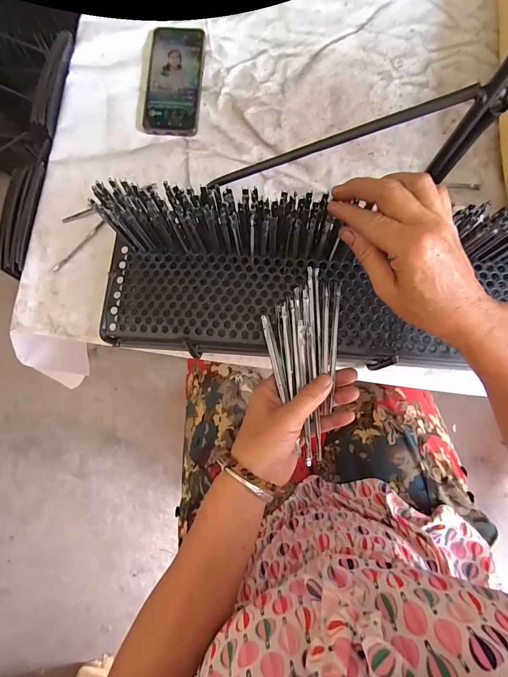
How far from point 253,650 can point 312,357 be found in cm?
22.3

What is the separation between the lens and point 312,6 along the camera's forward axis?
496mm

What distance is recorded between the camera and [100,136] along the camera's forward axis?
1.535 ft

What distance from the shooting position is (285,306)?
1.076 ft

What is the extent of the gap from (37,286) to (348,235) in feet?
1.290

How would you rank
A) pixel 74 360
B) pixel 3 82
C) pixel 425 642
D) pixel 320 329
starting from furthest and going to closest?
1. pixel 3 82
2. pixel 74 360
3. pixel 320 329
4. pixel 425 642

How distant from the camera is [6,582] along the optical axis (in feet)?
3.075

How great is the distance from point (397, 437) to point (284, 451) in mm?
222

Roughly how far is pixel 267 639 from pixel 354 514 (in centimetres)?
21.8

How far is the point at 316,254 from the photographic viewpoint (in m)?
0.341

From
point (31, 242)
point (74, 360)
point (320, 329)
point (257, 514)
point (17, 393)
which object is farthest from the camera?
point (17, 393)

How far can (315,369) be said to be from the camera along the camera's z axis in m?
0.320

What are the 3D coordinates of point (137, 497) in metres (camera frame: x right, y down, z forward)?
(-0.340, 0.466, 0.962)

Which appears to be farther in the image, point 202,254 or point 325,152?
point 325,152

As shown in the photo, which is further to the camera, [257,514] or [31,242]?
[31,242]

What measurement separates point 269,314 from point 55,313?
281mm

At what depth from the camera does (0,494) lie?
0.958 meters

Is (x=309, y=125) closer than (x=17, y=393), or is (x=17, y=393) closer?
(x=309, y=125)

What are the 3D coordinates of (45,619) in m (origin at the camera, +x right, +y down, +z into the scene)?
(-0.589, 0.792, 0.928)

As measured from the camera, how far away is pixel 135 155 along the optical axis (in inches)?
17.93

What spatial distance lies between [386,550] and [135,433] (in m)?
0.821

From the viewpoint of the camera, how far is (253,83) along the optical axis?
47.2cm

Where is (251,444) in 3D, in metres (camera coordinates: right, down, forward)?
(-0.002, 0.089, 0.276)
